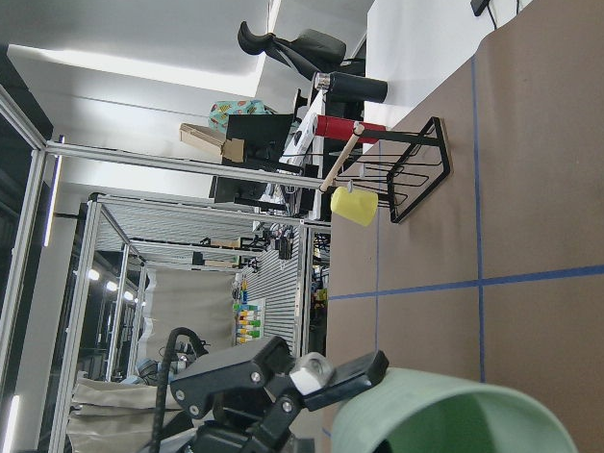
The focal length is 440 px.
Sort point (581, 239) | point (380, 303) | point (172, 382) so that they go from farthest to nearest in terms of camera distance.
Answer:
point (380, 303)
point (581, 239)
point (172, 382)

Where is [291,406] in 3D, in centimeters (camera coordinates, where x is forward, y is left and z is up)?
(21.0, 0.5, -8.5)

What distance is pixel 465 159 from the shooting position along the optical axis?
2.523 feet

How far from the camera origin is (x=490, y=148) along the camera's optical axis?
703 mm

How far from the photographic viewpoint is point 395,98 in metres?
1.349

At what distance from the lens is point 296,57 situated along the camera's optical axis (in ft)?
9.226

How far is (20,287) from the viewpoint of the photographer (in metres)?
1.264

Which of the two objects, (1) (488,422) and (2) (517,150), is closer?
(1) (488,422)

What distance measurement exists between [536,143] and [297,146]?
2.033 metres

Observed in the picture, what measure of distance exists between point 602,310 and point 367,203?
50.1cm

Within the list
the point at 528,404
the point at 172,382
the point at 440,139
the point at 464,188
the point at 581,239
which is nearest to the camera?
the point at 528,404

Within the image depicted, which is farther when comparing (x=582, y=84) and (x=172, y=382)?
(x=582, y=84)

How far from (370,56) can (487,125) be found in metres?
1.000

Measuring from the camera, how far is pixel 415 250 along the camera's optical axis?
915 mm

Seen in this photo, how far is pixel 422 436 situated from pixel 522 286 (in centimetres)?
47.0

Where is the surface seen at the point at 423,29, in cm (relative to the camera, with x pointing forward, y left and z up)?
(120.9, -33.3, 54.0)

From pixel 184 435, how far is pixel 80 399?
1737 mm

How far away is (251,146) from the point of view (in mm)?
2327

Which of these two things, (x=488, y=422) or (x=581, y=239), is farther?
(x=581, y=239)

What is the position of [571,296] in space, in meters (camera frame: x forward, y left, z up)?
(0.527, -0.321, -0.084)

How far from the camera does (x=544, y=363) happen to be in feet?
1.829

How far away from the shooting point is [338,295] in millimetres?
1370

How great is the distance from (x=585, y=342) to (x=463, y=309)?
0.240 m
